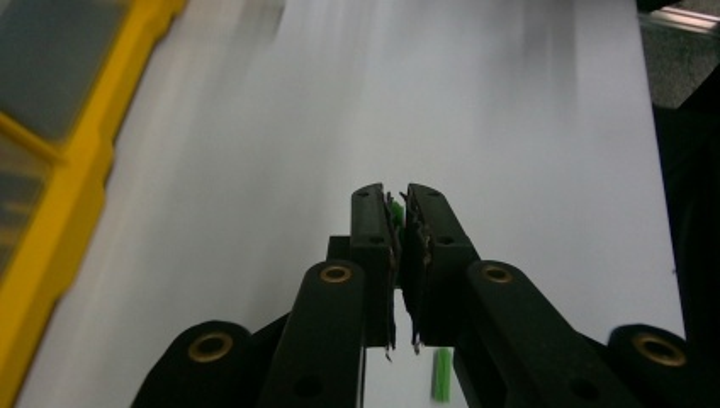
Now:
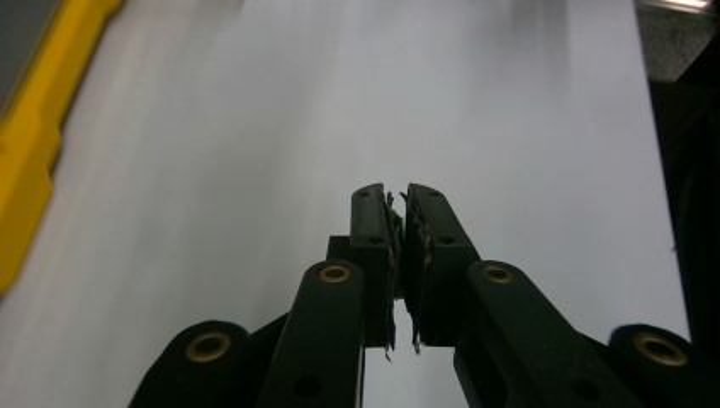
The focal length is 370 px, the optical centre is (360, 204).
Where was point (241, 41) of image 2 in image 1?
[276, 65]
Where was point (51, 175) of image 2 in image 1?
[105, 187]
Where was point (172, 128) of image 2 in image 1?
[212, 145]
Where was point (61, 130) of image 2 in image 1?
[114, 145]
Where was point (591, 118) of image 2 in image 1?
[599, 145]
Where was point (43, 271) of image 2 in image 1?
[97, 274]
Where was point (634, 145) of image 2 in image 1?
[638, 172]
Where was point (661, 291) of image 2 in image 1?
[660, 310]
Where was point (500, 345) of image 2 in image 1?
on the gripper
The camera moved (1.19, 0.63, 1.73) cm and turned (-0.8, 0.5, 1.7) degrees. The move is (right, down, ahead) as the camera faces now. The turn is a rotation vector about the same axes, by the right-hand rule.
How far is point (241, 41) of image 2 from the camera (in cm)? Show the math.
Same point in image 1: (276, 65)
Lens distortion: small
With the camera's turn undone = (276, 65) rotated by (0.8, -0.5, -1.7) degrees = (268, 61)
Disparity in x = 268 − 241 = 27 px
Pixels from centre = 268 − 360 = -92 px
Depth = (focal length × move right − pixels from centre × move ahead) ÷ disparity = (370 × 1.19 − (-92) × 1.73) ÷ 27 = (440.3 − (-159.16)) ÷ 27 = 599.46 ÷ 27 = 22.2 cm
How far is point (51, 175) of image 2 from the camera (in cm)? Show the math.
Same point in image 1: (105, 187)
Lens distortion: small
With the camera's turn undone = (105, 187) rotated by (0.8, -0.5, -1.7) degrees = (100, 189)
Disparity in x = 100 − 51 = 49 px
Pixels from centre = 100 − 360 = -260 px
Depth = (focal length × move right − pixels from centre × move ahead) ÷ disparity = (370 × 1.19 − (-260) × 1.73) ÷ 49 = (440.3 − (-449.8)) ÷ 49 = 890.1 ÷ 49 = 18.2 cm
